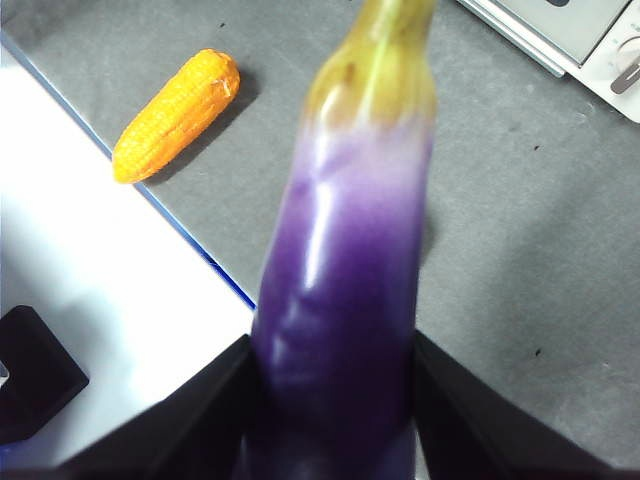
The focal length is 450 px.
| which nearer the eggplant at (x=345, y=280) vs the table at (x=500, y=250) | the eggplant |
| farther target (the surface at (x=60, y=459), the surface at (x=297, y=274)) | the surface at (x=60, y=459) |
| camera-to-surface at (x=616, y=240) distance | 14.0 inches |
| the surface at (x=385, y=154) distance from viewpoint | 3.9 inches |
